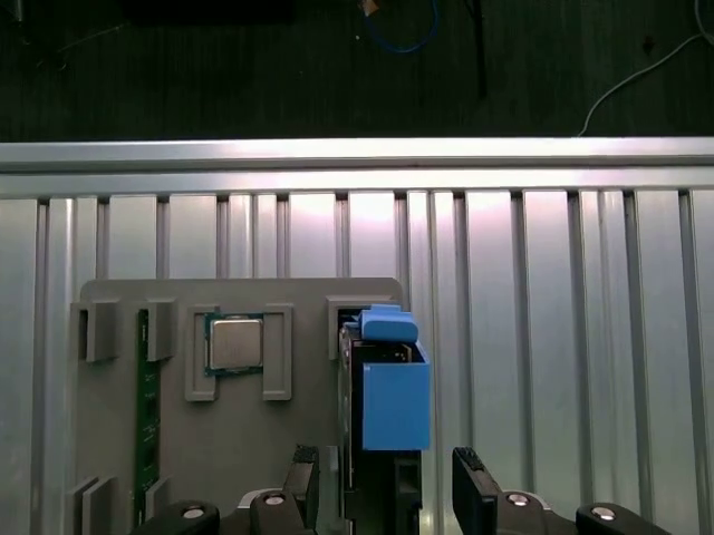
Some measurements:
Query: Find the true width of the small square silver processor chip at pixel (237, 334). Tell me briefly.
Result: Roughly 0.031m.
Query: What's the depth of the small square silver processor chip at pixel (237, 334) in this frame? Answer in a sentence.
Result: That's 0.267m.
